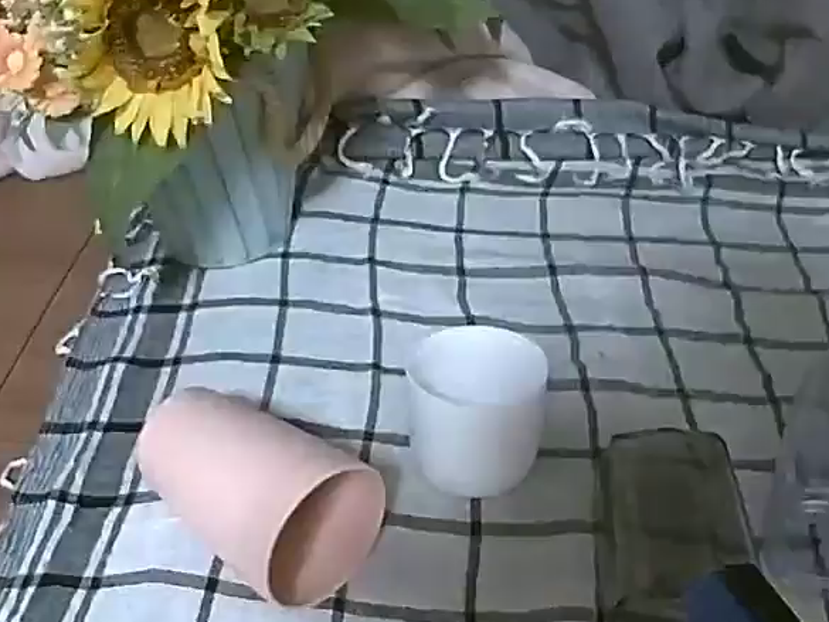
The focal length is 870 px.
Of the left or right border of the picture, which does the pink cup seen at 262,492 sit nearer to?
left
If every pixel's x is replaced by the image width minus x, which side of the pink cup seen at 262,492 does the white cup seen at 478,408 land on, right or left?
left
